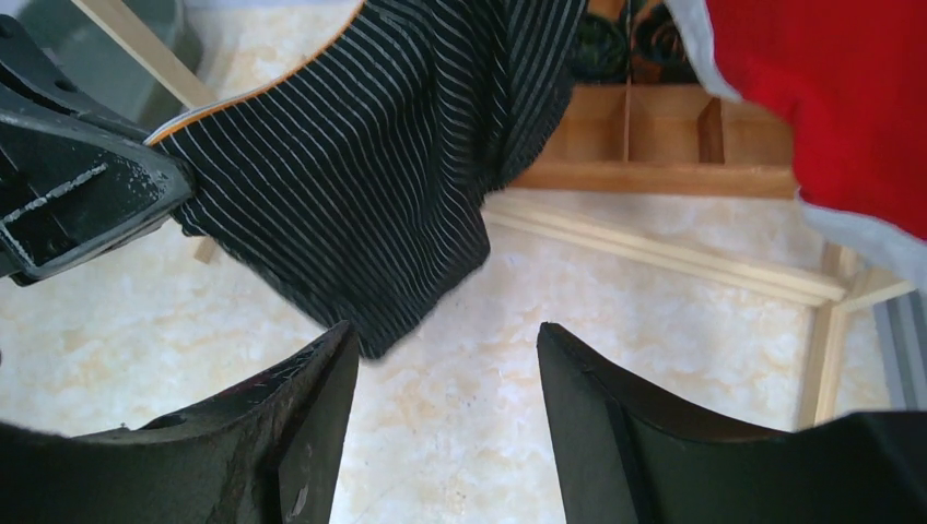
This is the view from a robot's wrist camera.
The wooden box at (656, 137) sits 41.0 cm from the gripper's fingertips.
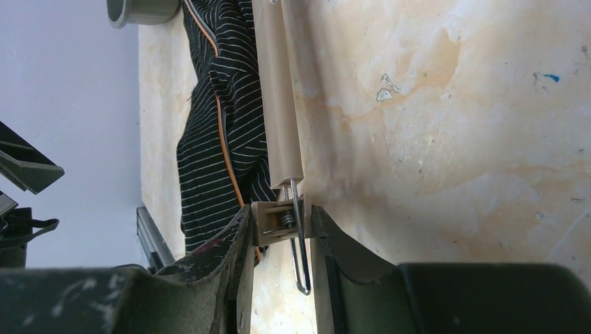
The black striped underwear at (217, 139) sits 7.9 cm from the gripper's fingertips.
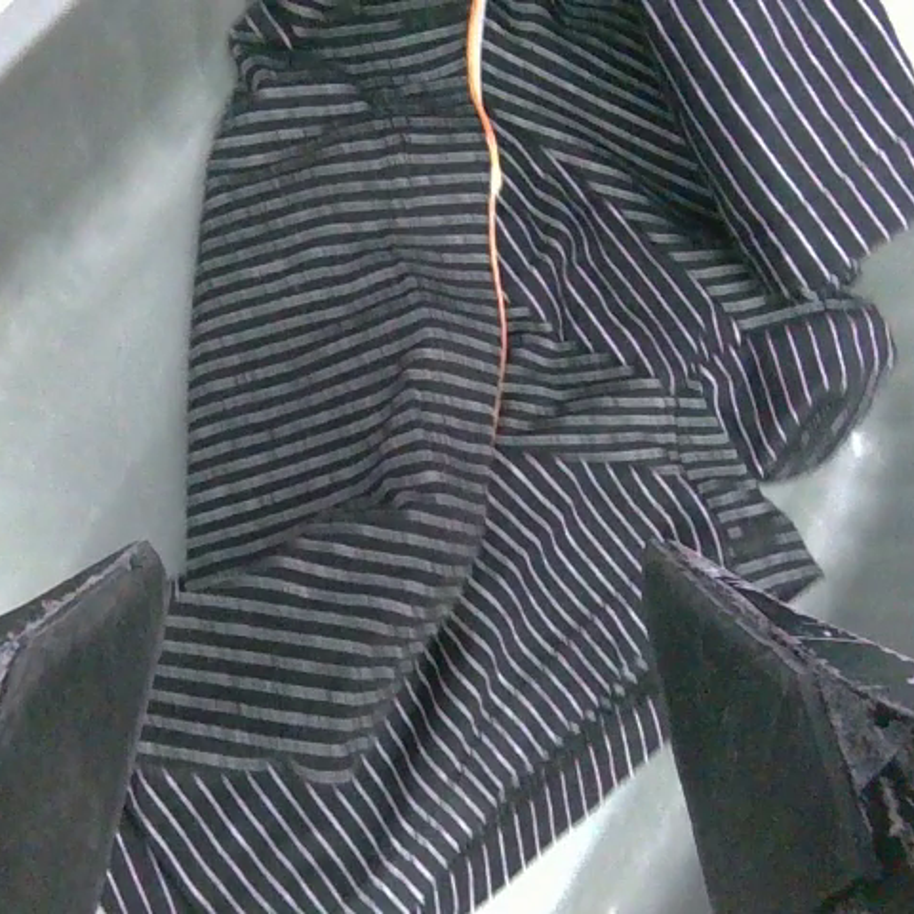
The striped underwear at (383, 381) sits 6.4 cm from the gripper's fingertips.
